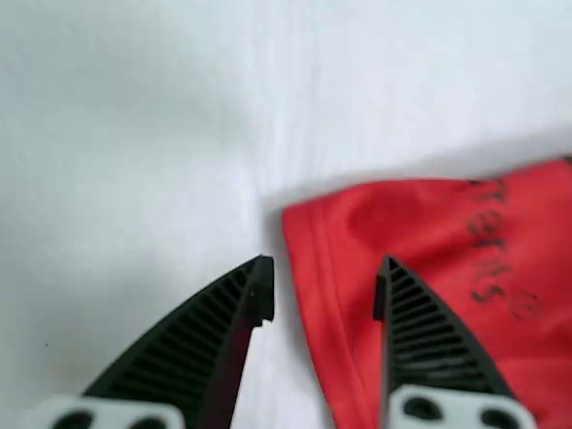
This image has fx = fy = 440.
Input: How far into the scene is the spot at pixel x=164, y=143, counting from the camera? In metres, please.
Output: The spot at pixel x=164, y=143 sits about 0.181 metres away.
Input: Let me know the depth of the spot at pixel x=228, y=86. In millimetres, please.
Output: Close to 172 millimetres.
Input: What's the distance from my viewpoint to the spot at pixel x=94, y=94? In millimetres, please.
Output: The depth is 176 millimetres.
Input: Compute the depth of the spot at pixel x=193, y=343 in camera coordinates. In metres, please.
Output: Looks like 0.096 metres.
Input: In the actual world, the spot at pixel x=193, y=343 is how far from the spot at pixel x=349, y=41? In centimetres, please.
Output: About 12.2 centimetres.
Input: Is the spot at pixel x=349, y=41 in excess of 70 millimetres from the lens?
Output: Yes.
